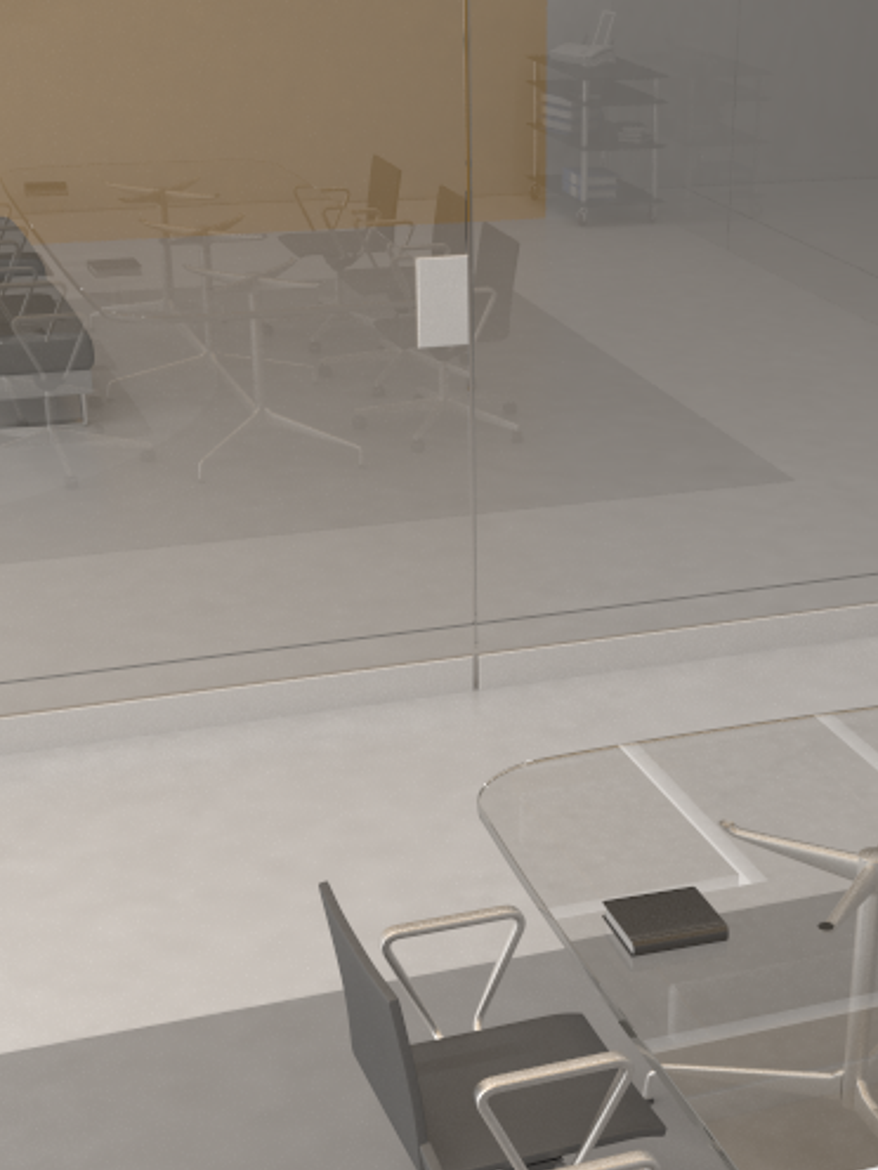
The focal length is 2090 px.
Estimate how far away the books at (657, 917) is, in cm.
374.6
